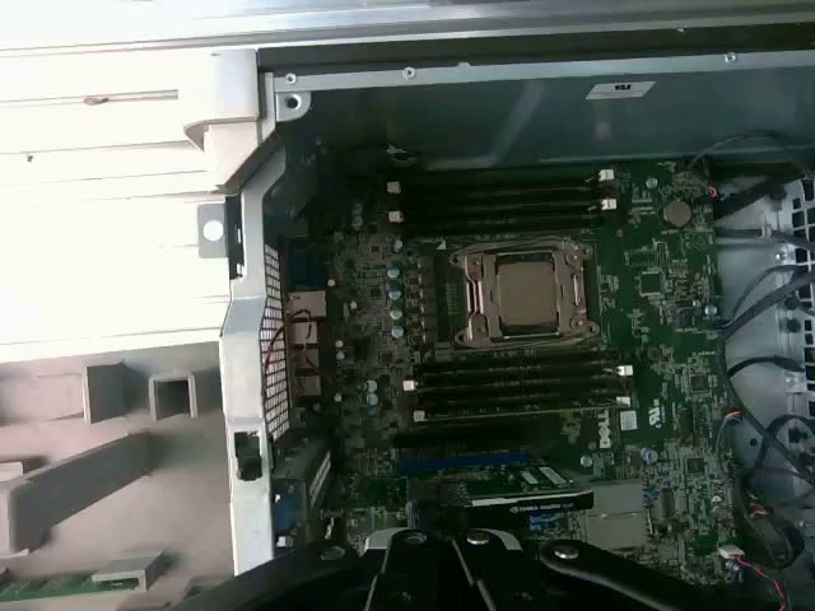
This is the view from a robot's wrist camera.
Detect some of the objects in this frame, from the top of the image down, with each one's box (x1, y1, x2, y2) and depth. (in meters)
green motherboard: [293, 163, 734, 583]; 0.358 m
green motherboard: [0, 574, 139, 603]; 0.347 m

